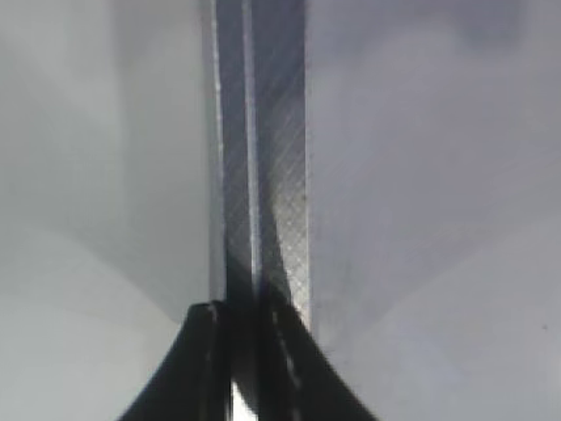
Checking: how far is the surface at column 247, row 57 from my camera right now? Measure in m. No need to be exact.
~0.10 meters
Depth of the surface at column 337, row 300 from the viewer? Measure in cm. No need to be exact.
~12 centimeters
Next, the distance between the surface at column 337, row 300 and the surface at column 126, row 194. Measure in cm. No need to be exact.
~4 centimeters
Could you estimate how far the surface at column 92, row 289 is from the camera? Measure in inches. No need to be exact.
~4 inches
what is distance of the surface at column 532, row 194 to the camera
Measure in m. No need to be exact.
~0.12 meters
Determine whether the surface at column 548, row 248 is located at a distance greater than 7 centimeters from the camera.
Yes
